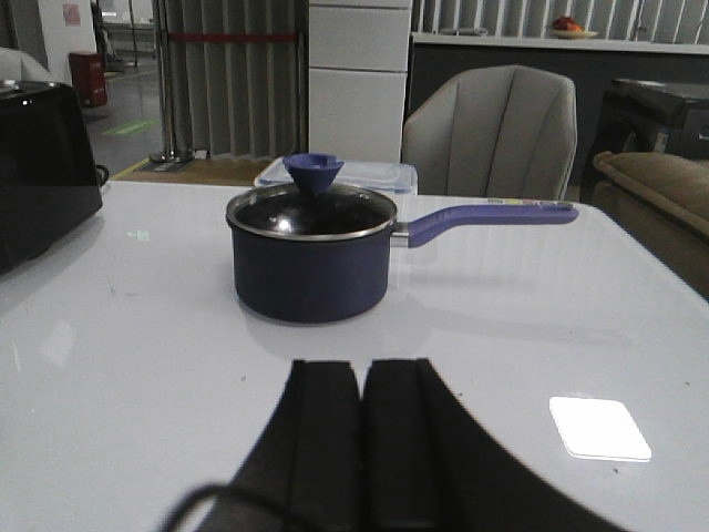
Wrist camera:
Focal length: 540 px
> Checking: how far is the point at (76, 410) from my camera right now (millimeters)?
around 400 millimeters
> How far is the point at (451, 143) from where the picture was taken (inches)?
around 62.9 inches
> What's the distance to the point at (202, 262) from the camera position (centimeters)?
around 64.6 centimeters
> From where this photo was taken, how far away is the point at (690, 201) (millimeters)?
around 1255 millimeters
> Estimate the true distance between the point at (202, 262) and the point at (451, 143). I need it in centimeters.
around 111.1 centimeters
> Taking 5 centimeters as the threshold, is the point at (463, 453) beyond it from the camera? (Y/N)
Y
